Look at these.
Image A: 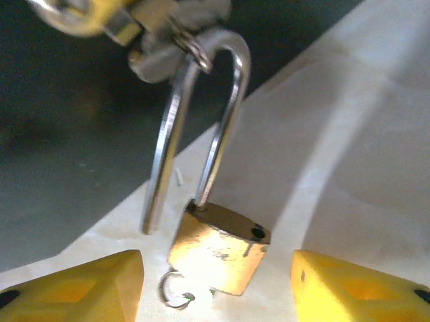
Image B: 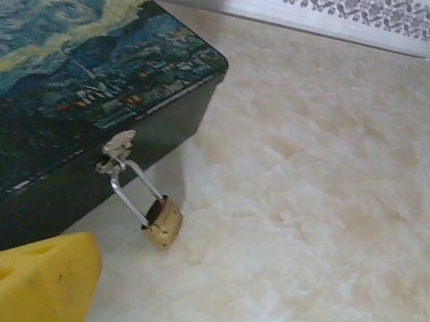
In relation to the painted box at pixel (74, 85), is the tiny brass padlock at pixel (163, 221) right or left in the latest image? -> right
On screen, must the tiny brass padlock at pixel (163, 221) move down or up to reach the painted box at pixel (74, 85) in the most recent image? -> up
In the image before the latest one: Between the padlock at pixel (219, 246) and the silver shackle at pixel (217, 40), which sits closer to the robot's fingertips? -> padlock
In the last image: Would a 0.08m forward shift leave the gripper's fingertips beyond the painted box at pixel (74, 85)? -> No.
